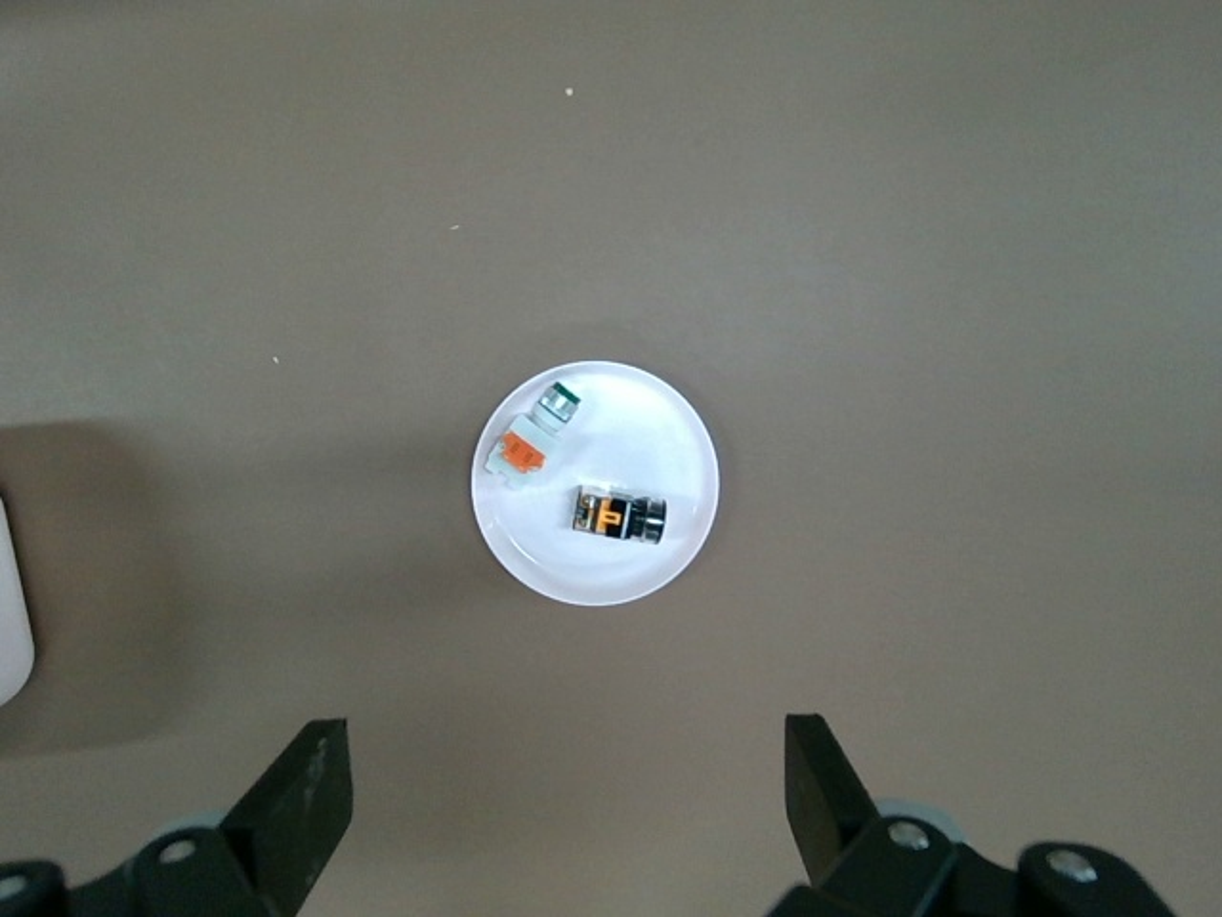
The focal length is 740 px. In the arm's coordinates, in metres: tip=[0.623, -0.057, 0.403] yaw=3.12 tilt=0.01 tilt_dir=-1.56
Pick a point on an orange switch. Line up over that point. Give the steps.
Orange switch: at (619, 514)
Where the gripper would land: (596, 485)
Offset right in the picture ≈ 0.016 m
Offset up in the picture ≈ -0.019 m
Picture right, in the arm's axes = (cos(yaw), sin(yaw)) = (cos(3.12), sin(3.12)) = (-1.000, 0.022)
Picture up, in the arm's axes = (-sin(yaw), cos(yaw)) = (-0.022, -1.000)
Move = offset right × picture right + offset up × picture up = 0.016 × (-1.000, 0.022) + (-0.019) × (-0.022, -1.000) = (-0.016, 0.019) m
Target = tip + move = (0.623, -0.057) + (-0.016, 0.019) = (0.607, -0.038) m
Length of the move = √((-0.016)² + 0.019²) = 0.025 m
Lined up before moving (within 0.02 m)? 0.025 ≥ 0.02, so no
